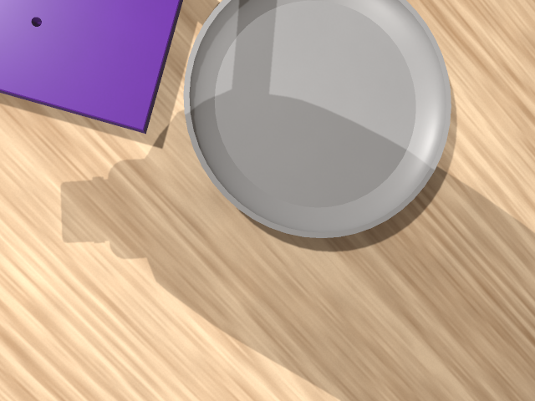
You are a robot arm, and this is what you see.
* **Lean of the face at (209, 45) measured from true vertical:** 54 degrees
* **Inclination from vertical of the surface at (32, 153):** 90 degrees
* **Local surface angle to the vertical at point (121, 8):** 90 degrees
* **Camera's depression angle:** 81 degrees
